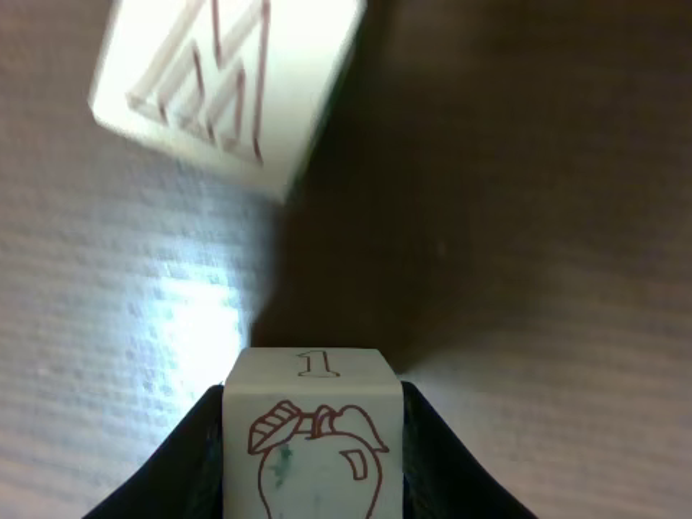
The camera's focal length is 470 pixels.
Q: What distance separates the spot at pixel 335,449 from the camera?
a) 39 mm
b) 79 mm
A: b
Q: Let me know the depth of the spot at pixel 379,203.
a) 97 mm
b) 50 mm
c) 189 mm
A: a
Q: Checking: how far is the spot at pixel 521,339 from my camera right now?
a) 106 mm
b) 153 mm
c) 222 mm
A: a
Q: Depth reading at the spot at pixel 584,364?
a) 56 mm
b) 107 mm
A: b
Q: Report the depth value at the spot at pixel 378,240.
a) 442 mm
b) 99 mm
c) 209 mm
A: b
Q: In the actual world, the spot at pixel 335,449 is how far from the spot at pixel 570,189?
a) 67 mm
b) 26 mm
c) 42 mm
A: a
